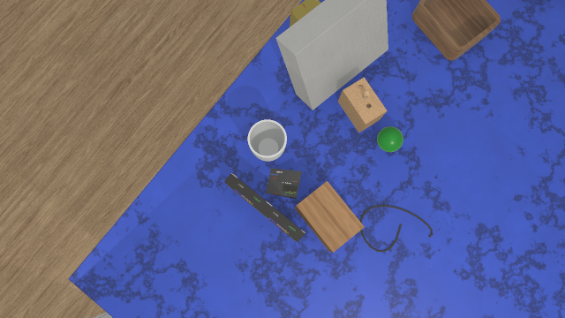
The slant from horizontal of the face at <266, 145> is 1°.
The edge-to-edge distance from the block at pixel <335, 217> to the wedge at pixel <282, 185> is 1 centimeter.
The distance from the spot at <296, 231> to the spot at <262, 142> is 19 centimeters.
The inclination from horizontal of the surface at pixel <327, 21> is 21°.
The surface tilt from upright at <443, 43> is 0°.
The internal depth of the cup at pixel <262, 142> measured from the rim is 7 centimeters.
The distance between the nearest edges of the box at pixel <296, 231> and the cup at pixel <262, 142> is 5 centimeters.
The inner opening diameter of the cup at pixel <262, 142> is 5 centimeters.
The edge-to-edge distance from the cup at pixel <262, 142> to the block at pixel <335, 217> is 8 centimeters.
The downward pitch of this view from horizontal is 80°.
